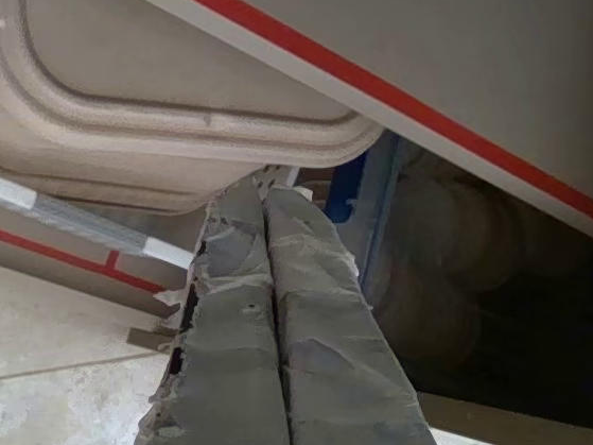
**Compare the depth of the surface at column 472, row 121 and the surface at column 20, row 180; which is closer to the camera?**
The surface at column 472, row 121

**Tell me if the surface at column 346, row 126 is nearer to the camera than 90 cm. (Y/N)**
Y

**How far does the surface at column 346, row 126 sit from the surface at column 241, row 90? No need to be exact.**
Approx. 6 cm

